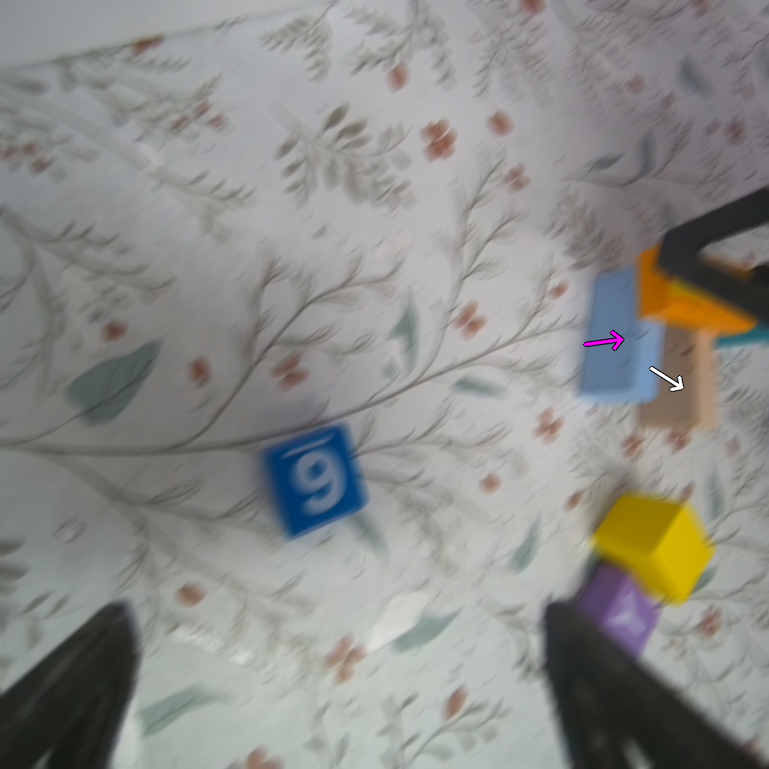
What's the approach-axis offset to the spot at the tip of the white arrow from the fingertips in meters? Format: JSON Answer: {"estimate_m": 0.123}
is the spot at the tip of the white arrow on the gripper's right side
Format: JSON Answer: {"estimate": true}
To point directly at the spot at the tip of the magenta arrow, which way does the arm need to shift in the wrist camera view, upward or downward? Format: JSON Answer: {"estimate": "up"}
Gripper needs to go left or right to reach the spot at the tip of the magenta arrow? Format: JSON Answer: {"estimate": "right"}
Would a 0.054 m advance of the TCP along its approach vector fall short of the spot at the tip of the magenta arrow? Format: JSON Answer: {"estimate": true}
